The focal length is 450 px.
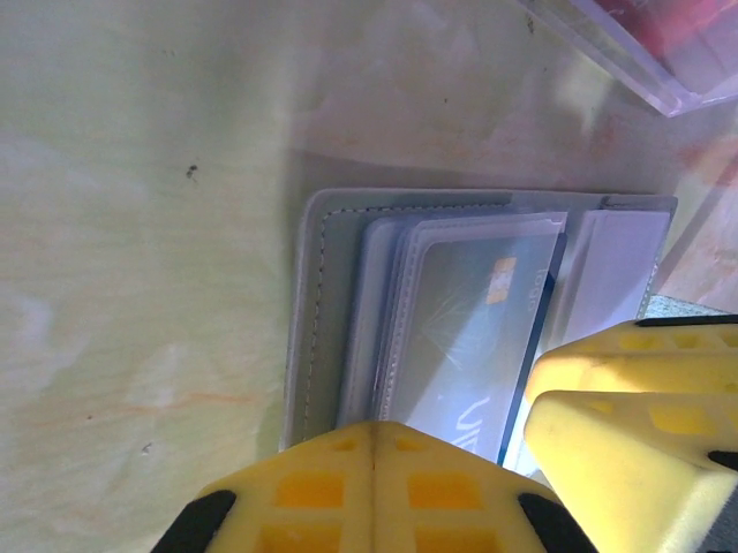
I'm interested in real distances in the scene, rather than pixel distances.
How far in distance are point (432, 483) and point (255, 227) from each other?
0.049 meters

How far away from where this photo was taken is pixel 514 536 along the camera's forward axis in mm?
55

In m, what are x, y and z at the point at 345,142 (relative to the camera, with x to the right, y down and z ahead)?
(-0.004, -0.023, 0.079)

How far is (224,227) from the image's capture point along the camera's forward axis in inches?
2.79

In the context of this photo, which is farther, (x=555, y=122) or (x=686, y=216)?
(x=686, y=216)

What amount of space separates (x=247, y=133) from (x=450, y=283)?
4.9 cm

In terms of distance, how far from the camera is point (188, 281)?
0.070 metres

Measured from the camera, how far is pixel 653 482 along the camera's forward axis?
82 millimetres

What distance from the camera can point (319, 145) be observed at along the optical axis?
0.076 m

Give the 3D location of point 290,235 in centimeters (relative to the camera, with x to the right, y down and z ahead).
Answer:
(-1.4, -0.7, 7.8)

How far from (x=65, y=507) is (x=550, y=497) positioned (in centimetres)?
7.4

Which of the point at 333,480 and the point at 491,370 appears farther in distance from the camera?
the point at 491,370

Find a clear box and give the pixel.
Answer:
(646, 46)

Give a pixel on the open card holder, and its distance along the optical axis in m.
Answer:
(307, 322), 0.085 m

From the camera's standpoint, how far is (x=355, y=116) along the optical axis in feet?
0.257

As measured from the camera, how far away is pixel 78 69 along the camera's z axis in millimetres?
53

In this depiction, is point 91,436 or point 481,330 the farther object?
point 481,330

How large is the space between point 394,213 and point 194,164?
0.038 m

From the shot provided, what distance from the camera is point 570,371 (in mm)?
122
